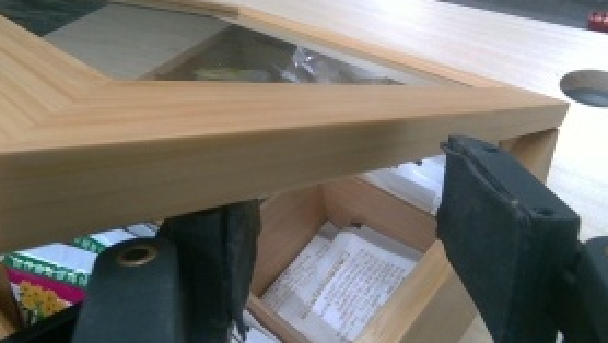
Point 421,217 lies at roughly 198 mm from the camera.
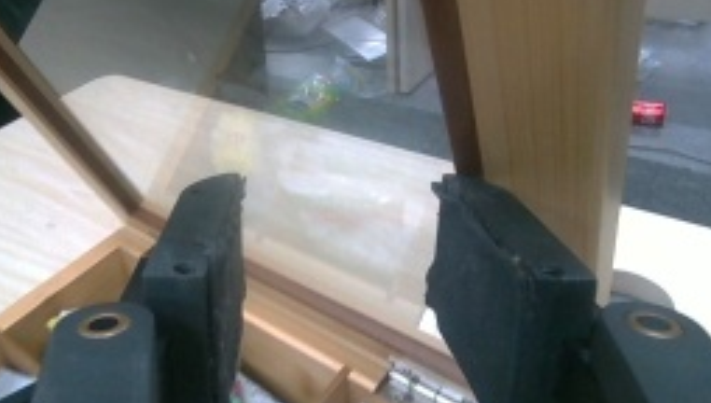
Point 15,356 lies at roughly 249 mm from the camera.
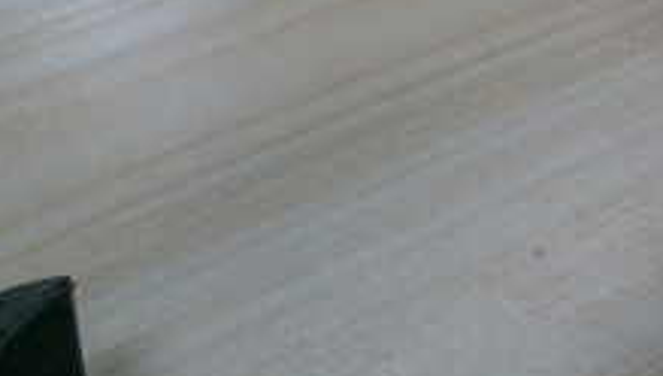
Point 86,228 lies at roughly 128 mm from the camera.
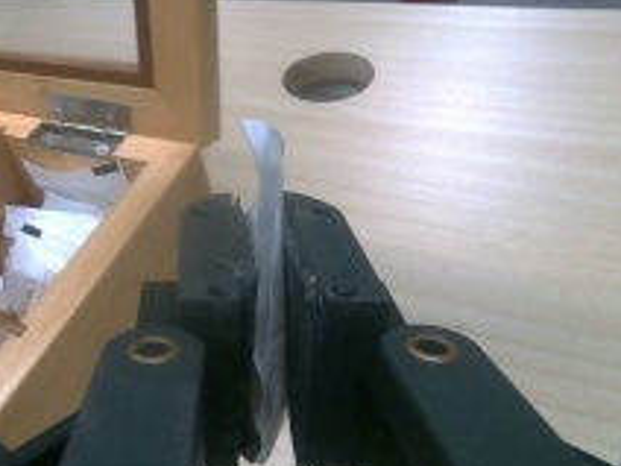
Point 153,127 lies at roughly 205 mm from the camera.
